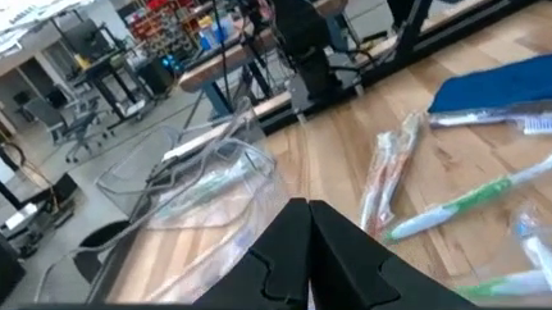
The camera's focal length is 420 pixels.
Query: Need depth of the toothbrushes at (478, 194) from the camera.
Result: Roughly 0.364 m.
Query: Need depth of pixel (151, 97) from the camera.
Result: Roughly 5.911 m.
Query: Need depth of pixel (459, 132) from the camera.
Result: Roughly 0.473 m.
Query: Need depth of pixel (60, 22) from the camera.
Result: Roughly 5.356 m.
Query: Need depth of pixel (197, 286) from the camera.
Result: Roughly 0.474 m.
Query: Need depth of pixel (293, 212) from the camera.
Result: Roughly 0.095 m.
